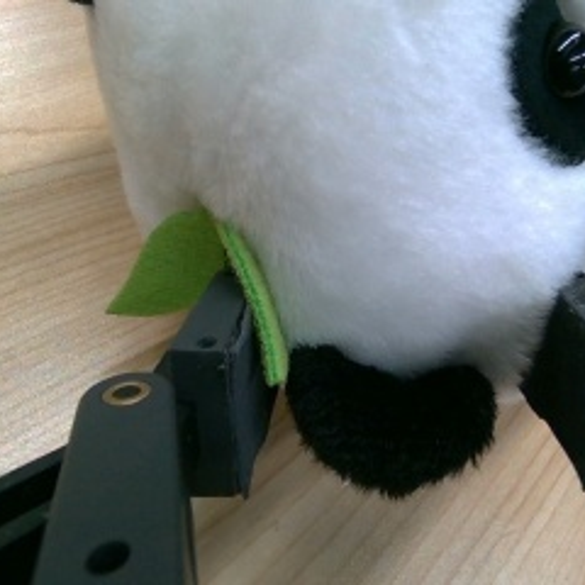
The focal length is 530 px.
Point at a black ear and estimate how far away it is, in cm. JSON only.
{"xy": [396, 432], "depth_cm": 8.8}
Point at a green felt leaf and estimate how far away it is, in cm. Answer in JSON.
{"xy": [181, 262], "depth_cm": 9.8}
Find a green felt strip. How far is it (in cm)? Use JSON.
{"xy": [242, 257], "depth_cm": 8.1}
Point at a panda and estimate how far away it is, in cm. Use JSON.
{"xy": [444, 152], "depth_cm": 7.9}
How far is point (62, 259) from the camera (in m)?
0.128
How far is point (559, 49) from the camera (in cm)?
8.1
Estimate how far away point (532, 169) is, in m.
0.084
